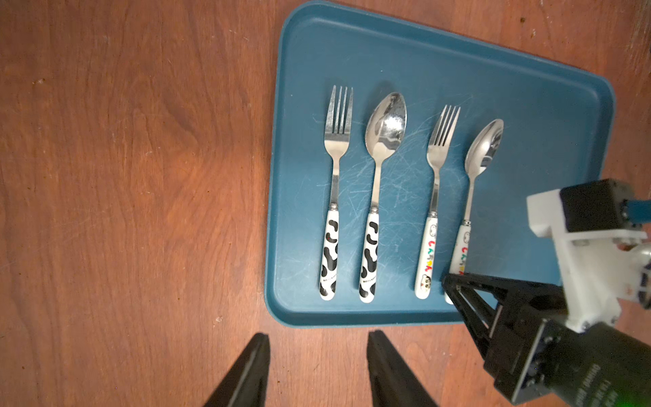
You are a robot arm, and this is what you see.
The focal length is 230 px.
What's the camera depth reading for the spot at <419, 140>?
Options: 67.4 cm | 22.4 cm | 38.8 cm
22.4 cm
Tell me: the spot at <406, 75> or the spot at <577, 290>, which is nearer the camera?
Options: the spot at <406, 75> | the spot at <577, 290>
the spot at <577, 290>
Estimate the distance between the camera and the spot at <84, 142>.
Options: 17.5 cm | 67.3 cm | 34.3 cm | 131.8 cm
17.5 cm
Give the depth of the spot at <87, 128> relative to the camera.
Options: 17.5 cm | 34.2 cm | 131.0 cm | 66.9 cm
17.5 cm
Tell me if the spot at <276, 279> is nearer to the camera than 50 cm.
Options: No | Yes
Yes
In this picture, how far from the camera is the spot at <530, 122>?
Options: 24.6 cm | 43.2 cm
24.6 cm
